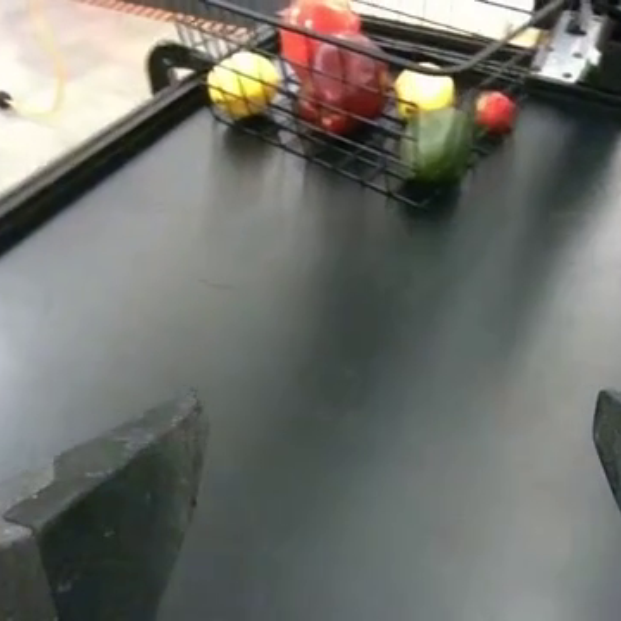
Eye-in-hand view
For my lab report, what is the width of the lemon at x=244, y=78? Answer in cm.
6.6 cm.

